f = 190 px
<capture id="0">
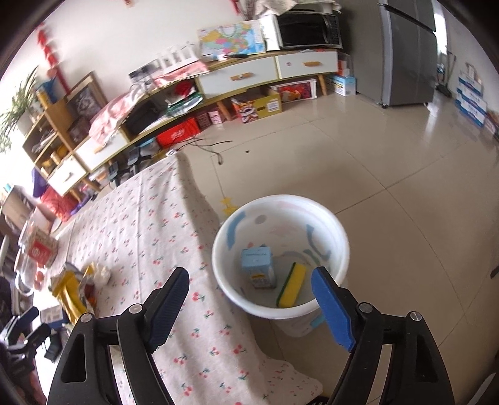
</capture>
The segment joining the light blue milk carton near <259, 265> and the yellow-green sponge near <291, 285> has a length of 94 mm.
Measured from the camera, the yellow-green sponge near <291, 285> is 347 mm away.
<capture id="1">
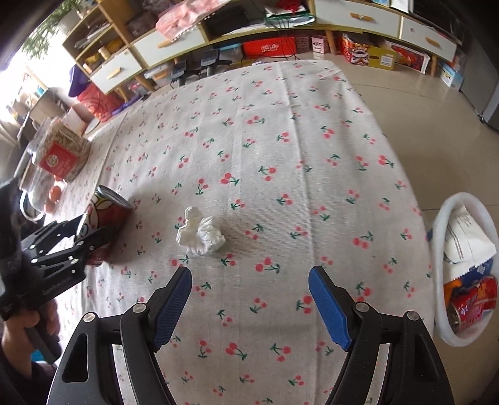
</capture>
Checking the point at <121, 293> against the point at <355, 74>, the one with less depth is the point at <121, 293>.
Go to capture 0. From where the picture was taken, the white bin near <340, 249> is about 241 mm away.
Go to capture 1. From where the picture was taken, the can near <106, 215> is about 163 mm away.
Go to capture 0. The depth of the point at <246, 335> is 214 mm.
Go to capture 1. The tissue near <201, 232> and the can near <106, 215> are 117 mm apart.
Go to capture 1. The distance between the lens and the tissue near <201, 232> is 149 mm.
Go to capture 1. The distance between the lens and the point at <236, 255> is 153 mm.
